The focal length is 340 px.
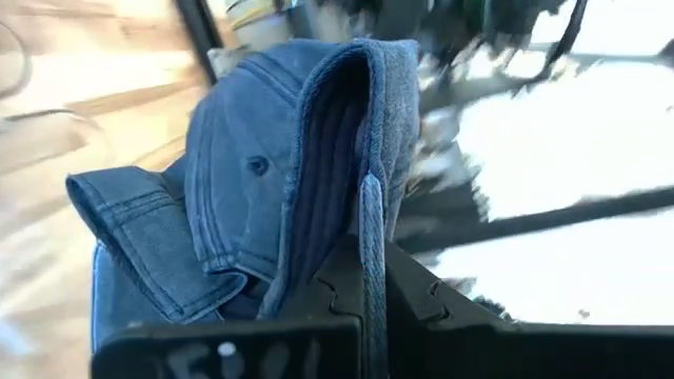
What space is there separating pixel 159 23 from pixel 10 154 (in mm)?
334

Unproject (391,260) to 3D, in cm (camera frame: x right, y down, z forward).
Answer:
(1.3, 1.7, 8.6)

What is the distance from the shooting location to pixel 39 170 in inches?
12.14

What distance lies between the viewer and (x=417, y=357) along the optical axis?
0.207 ft

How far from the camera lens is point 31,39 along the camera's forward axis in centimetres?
32.9

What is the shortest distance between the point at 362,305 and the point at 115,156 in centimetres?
42.5

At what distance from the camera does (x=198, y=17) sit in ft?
1.89

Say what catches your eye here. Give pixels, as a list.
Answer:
- blue denim hat (263, 168)

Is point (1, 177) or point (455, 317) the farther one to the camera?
point (1, 177)

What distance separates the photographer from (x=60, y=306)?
0.30 metres

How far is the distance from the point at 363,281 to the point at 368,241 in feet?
0.04

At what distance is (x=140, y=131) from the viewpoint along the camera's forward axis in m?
0.44

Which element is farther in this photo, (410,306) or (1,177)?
(1,177)

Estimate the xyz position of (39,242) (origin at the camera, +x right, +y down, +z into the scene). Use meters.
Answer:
(-0.263, 0.043, 0.295)

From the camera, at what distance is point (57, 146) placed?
0.33 m

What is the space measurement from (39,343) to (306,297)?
336 mm

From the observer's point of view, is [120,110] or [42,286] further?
[120,110]

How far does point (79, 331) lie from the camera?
0.31 metres
